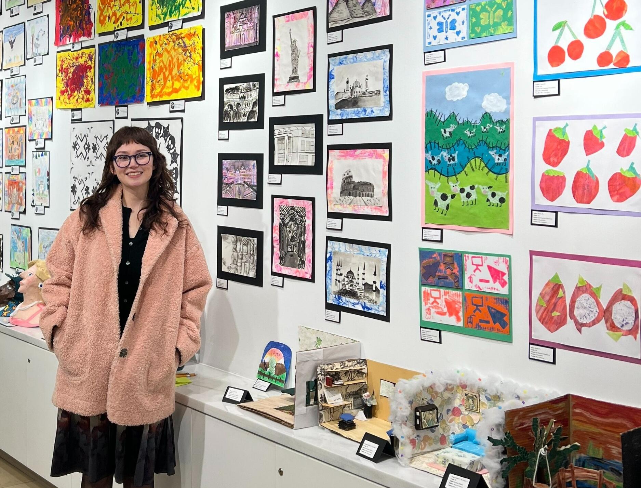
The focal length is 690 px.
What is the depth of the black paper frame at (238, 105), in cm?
308.2
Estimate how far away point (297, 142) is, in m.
2.838
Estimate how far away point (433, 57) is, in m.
2.320
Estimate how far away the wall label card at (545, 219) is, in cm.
207.0
